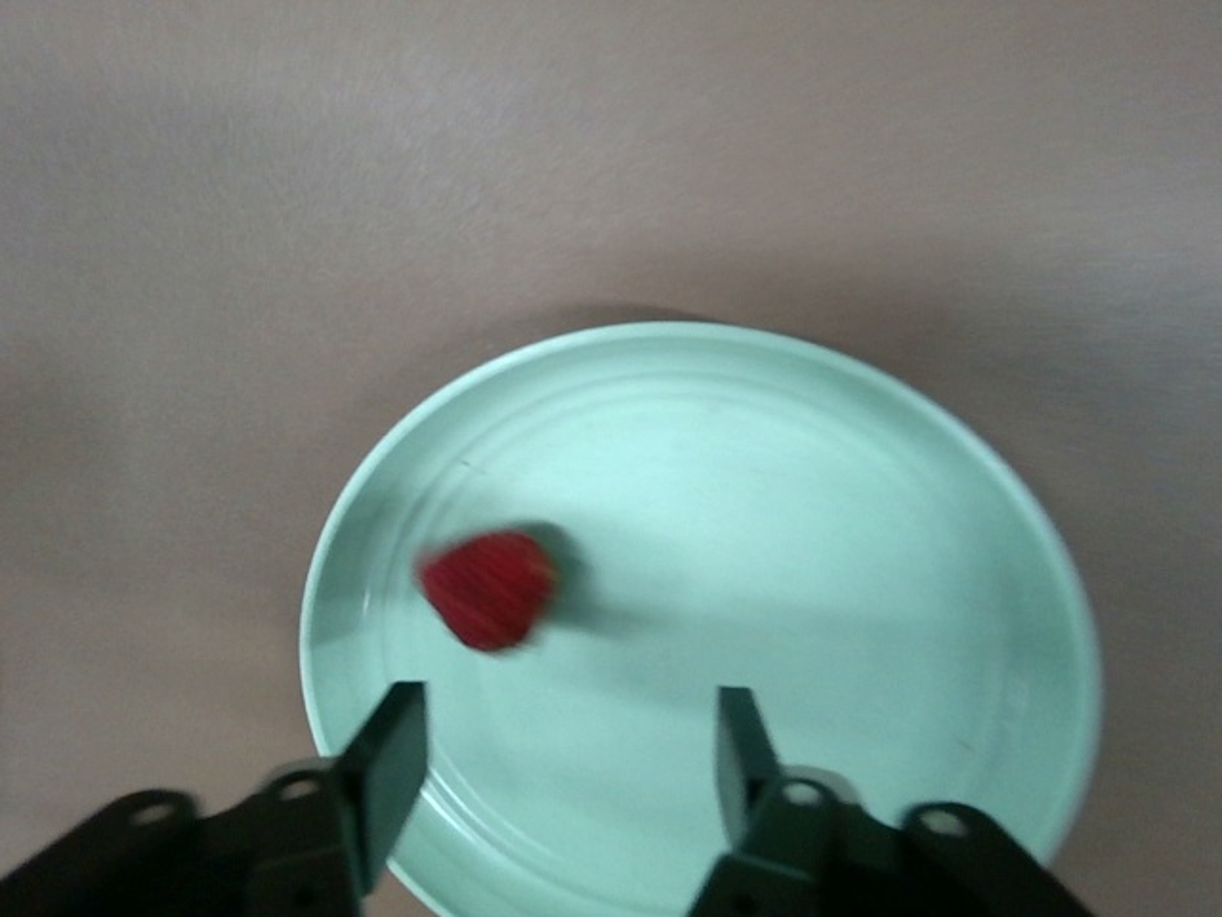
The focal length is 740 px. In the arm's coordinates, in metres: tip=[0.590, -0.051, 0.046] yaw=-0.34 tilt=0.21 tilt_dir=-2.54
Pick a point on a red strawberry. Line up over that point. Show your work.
Red strawberry: pixel (489, 583)
Going straight down, the gripper lands at: (600, 646)
Error right in the picture ≈ -0.022 m
Error up in the picture ≈ 0.029 m
Picture right, in the arm's axes = (cos(yaw), sin(yaw)) = (cos(-0.34), sin(-0.34)) = (0.943, -0.333)
Picture up, in the arm's axes = (-sin(yaw), cos(yaw)) = (0.333, 0.943)
Move = error right × picture right + error up × picture up = -0.022 × (0.943, -0.333) + 0.029 × (0.333, 0.943) = (-0.011, 0.035) m
New position = tip + move = (0.590, -0.051) + (-0.011, 0.035) = (0.579, -0.016) m
Length of the move = √((-0.011)² + 0.035²) = 0.037 m
Lined up before the move (within 0.02 m)? 0.037 ≥ 0.02, so no
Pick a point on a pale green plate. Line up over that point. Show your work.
Pale green plate: pixel (787, 526)
Going straight down, the gripper lands at: (600, 646)
Error right in the picture ≈ 0.050 m
Error up in the picture ≈ 0.038 m
Picture right, in the arm's axes = (cos(yaw), sin(yaw)) = (cos(-0.34), sin(-0.34)) = (0.943, -0.333)
Picture up, in the arm's axes = (-sin(yaw), cos(yaw)) = (0.333, 0.943)
Move = error right × picture right + error up × picture up = 0.050 × (0.943, -0.333) + 0.038 × (0.333, 0.943) = (0.060, 0.019) m
New position = tip + move = (0.590, -0.051) + (0.060, 0.019) = (0.650, -0.032) m
Length of the move = √(0.060² + 0.019²) = 0.063 m
Lined up before the move (within 0.02 m)? 0.063 ≥ 0.02, so no
